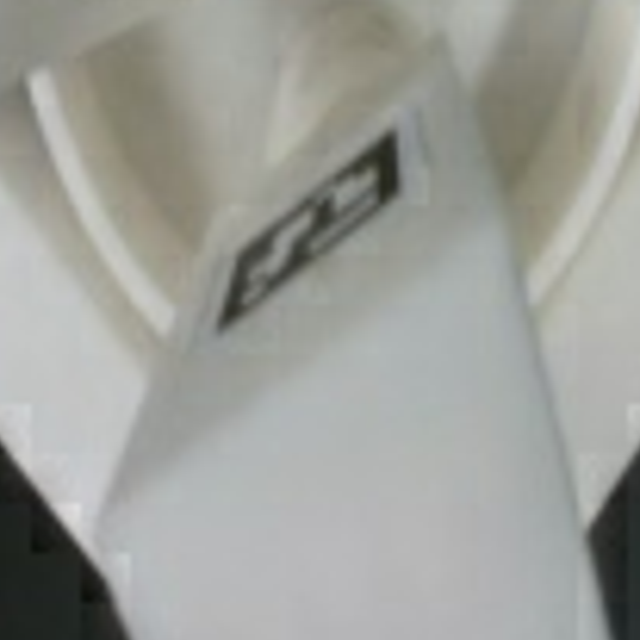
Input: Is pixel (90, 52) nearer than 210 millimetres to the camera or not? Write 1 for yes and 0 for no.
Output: 1
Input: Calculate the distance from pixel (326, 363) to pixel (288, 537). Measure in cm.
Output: Roughly 0.9 centimetres.
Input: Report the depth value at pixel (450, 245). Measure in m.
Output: 0.076 metres from the camera.
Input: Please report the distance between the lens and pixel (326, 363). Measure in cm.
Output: The camera is 7.7 centimetres from pixel (326, 363).
